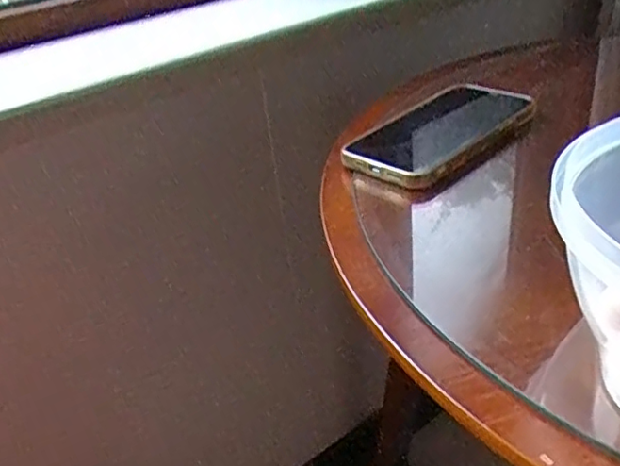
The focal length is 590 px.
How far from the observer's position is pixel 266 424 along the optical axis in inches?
30.14

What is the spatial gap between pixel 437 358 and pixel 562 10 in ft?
1.597

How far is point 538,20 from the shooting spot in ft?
2.217

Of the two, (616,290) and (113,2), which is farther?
(113,2)

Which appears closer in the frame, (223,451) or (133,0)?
(133,0)

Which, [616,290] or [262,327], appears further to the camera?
[262,327]

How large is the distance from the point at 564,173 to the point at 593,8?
632 mm

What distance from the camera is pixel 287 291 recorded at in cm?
70.4

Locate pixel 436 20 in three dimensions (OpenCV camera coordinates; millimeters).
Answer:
(128, -215, 593)

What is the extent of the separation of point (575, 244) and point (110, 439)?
0.592m

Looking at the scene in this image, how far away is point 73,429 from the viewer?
635 mm

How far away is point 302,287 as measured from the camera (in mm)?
709

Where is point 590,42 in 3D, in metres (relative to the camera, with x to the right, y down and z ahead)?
(0.367, -0.248, 0.768)

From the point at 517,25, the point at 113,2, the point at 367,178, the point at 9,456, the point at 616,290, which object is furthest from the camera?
the point at 517,25

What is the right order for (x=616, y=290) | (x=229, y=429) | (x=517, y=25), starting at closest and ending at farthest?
(x=616, y=290) < (x=517, y=25) < (x=229, y=429)

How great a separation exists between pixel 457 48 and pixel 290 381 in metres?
0.455

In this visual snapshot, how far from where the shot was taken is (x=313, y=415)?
2.614ft

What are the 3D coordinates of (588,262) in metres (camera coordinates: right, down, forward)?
(0.107, 0.011, 0.226)

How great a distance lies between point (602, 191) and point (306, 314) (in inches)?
19.93

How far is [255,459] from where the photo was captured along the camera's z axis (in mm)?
765

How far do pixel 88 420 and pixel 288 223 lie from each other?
30.5 cm

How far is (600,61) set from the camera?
2.580ft

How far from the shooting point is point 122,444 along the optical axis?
671 millimetres
